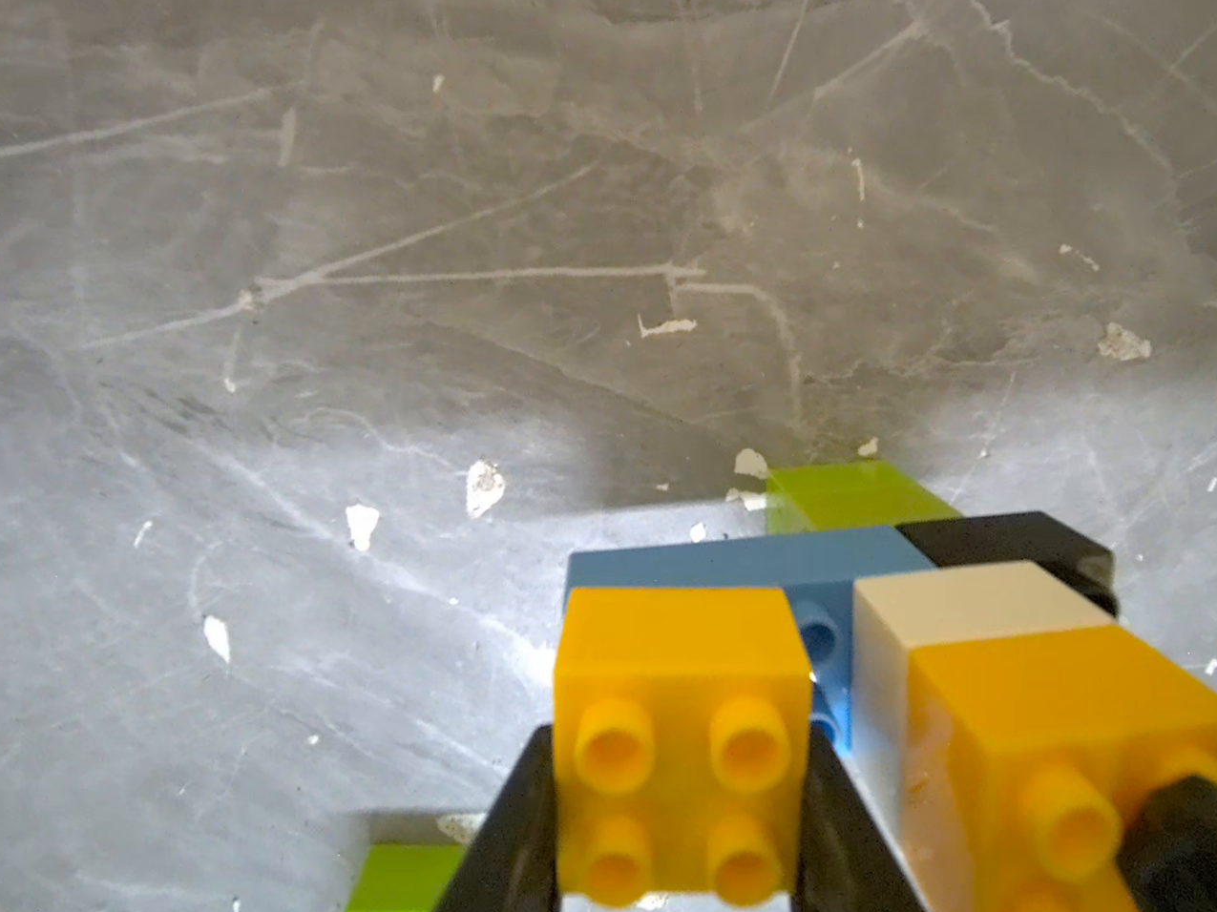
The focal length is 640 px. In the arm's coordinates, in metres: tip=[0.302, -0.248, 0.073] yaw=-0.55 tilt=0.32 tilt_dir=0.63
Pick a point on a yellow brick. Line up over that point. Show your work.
Yellow brick: at (677, 638)
Where the gripper would land: (666, 763)
Offset right in the image ≈ 0.001 m
Offset up in the image ≈ 0.022 m
Image right, in the arm's axes = (cos(yaw), sin(yaw)) = (cos(-0.55), sin(-0.55)) = (0.853, -0.523)
Image up, in the arm's axes = (-sin(yaw), cos(yaw)) = (0.523, 0.853)
Move = offset right * image right + offset up * image up = 0.001 * (0.853, -0.523) + 0.022 * (0.523, 0.853) = (0.012, 0.018) m
Goal = tip + move = (0.302, -0.248) + (0.012, 0.018) = (0.314, -0.230) m
Length of the move = sqrt(0.012^2 + 0.018^2) = 0.022 m
Lined up already (within 0.02 m)? 0.022 >= 0.02, so no
